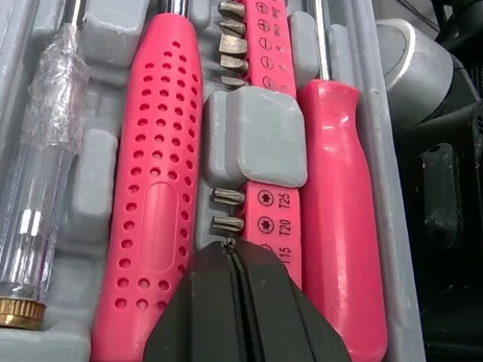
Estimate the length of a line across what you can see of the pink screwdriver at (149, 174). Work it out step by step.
Real size ≈ 1.9 cm
Edge pixels: (117, 170), (197, 182)
Apparent size = sqrt((197 - 117)^2 + (182 - 170)^2) = 81 px
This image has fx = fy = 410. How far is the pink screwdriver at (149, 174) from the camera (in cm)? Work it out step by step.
Distance from the camera = focal length * real size / apparent size = 410 * 1.9 / 81 = 9.6 cm
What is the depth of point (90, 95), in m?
0.11
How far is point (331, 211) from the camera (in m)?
0.10
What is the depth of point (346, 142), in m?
0.11
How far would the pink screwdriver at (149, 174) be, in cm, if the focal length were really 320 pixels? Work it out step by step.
Distance from the camera = focal length * real size / apparent size = 320 * 1.9 / 81 = 7.5 cm
